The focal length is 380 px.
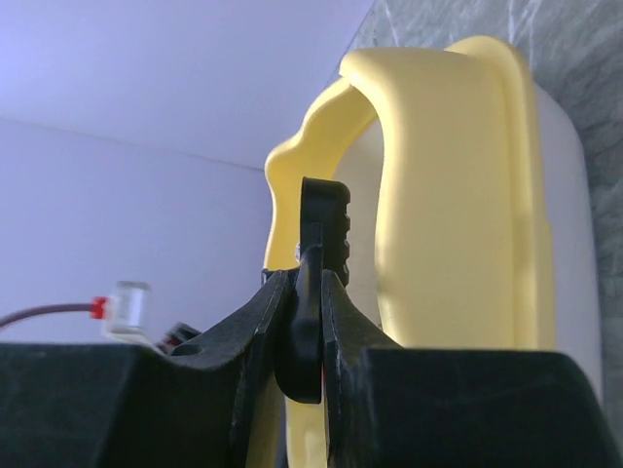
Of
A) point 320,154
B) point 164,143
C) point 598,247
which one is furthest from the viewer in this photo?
point 164,143

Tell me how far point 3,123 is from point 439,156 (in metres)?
1.028

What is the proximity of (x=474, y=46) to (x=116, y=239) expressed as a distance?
83.8cm

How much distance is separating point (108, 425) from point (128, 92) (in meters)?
0.915

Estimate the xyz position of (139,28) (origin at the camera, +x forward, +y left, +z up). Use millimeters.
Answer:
(668, 318, 358)

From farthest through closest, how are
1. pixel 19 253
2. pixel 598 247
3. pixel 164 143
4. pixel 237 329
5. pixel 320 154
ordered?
pixel 164 143, pixel 19 253, pixel 320 154, pixel 598 247, pixel 237 329

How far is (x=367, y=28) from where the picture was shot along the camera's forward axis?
0.623 metres

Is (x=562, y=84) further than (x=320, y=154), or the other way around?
(x=320, y=154)

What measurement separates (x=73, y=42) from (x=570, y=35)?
77.6 centimetres

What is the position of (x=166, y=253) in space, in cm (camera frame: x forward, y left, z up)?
(88.1, 35.3, -4.9)

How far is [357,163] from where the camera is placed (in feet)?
1.346

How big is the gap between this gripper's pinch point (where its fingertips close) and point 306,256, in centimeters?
0.9

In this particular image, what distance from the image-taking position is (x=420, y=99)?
0.190 m

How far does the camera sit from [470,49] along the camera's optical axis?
22.7 cm

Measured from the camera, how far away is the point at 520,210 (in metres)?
0.186

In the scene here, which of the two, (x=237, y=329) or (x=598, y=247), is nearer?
(x=237, y=329)

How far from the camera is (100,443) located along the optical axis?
30 millimetres

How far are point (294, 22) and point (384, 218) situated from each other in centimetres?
61.5

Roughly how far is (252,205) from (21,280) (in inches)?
20.45

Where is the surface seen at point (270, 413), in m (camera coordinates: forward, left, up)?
(0.094, 0.012, -0.045)

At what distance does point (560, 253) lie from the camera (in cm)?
20.9

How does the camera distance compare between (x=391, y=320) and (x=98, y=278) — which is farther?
(x=98, y=278)

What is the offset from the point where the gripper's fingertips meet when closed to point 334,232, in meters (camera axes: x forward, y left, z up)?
(0.035, -0.012, 0.018)

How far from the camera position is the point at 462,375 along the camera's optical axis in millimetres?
33

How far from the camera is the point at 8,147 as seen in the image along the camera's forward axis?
82.5 centimetres

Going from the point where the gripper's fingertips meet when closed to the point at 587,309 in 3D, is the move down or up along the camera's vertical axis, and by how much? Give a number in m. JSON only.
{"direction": "down", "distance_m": 0.025}

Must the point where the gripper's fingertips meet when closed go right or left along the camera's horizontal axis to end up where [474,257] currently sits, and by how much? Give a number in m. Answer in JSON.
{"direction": "right", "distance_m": 0.080}
